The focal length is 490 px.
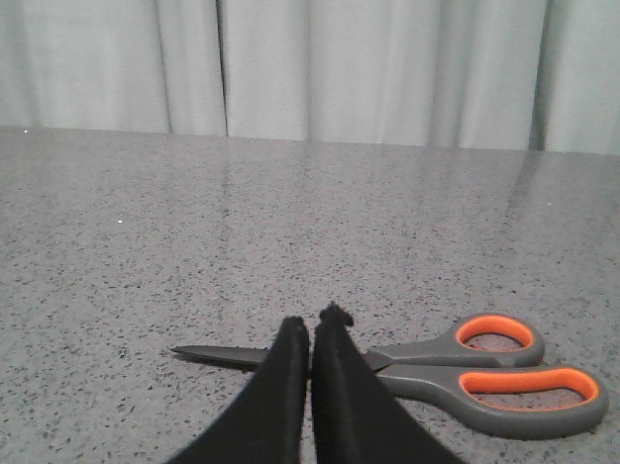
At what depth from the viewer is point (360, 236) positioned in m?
0.38

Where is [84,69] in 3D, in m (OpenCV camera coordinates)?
(-0.261, -0.188, 0.566)

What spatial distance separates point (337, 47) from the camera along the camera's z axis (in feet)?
1.94

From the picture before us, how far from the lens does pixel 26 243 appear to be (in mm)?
344

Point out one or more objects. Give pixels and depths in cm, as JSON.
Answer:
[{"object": "whole scissors", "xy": [461, 367], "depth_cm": 23.5}]

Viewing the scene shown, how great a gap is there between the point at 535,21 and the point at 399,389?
1.711 feet

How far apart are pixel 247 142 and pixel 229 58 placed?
0.329ft

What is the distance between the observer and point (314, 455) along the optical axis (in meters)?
0.20

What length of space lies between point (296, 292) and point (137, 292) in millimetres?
95

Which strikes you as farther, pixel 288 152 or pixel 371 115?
pixel 371 115

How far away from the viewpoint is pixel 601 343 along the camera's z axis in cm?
27.5

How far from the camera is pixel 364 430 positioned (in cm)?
7.1

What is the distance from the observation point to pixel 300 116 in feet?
2.00

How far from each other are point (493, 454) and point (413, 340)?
7.3cm

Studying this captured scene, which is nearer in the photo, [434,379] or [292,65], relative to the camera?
[434,379]

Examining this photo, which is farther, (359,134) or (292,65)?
(359,134)

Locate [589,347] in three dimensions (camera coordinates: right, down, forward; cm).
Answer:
(15.3, 6.3, 27.1)

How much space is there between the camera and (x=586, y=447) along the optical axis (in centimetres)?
20.9
